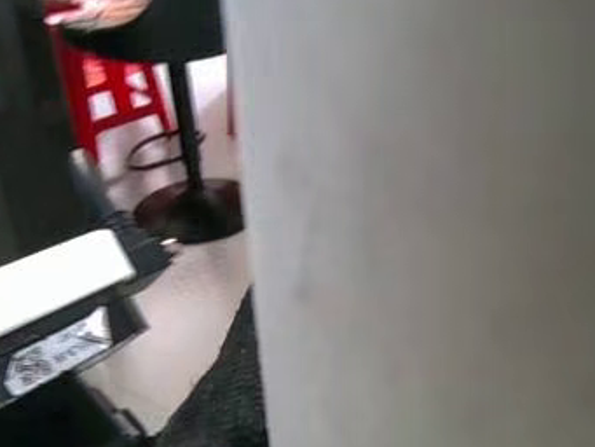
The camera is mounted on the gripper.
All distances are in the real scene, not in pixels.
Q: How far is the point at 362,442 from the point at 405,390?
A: It comes to 0.7 centimeters.
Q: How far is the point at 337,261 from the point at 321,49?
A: It comes to 1.6 centimeters.
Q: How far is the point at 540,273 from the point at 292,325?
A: It comes to 2.2 centimeters.
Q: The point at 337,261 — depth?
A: It's 5.5 centimeters away.
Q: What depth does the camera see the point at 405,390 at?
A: That's 5.4 centimeters.
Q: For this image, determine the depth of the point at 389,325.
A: It's 5.3 centimeters away.
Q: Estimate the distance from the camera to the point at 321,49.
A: Somewhere near 5.0 centimeters.
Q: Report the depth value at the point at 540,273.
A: That's 4.7 centimeters.
